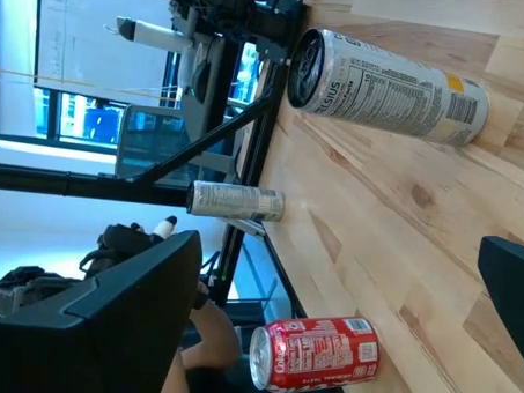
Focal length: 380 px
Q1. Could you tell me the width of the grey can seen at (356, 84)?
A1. ~5.2 cm.

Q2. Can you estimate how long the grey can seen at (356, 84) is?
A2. ~16.3 cm.

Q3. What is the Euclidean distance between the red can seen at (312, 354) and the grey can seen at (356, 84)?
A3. ~24.7 cm.

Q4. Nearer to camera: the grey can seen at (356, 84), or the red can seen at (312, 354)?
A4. The grey can.

